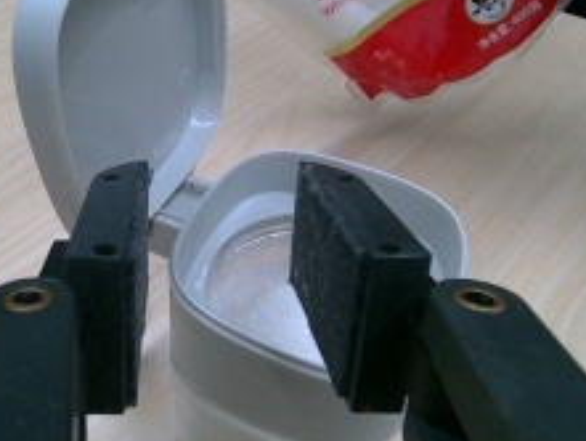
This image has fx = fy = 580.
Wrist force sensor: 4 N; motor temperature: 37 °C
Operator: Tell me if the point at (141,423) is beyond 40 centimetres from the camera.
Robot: No
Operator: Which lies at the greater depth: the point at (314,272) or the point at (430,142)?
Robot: The point at (430,142)
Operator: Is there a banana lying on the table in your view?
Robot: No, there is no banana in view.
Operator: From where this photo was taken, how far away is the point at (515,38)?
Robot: About 31.2 centimetres
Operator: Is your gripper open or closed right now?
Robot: Your gripper is open, with a gap between its two jaws.
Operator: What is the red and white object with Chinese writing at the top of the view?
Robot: It is a plastic package, like a bag of some product.
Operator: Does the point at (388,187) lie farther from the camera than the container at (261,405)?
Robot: Yes
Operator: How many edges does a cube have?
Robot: A cube has 12 edges.
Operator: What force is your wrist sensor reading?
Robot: Your wrist force sensor reads 4 N.
